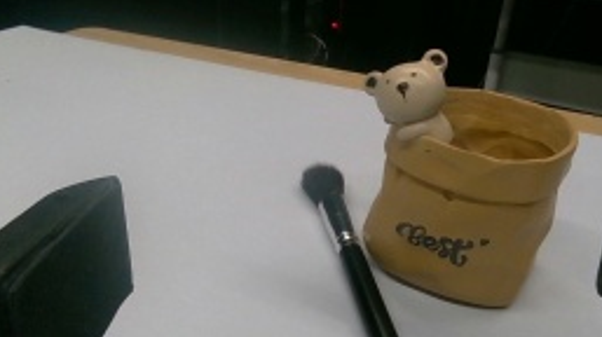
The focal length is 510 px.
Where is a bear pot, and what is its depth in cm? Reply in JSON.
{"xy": [469, 202], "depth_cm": 20.0}
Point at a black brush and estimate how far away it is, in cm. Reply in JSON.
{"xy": [357, 270], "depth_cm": 23.3}
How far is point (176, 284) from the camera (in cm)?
24.2
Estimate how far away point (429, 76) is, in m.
0.198
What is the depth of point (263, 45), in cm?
169.7
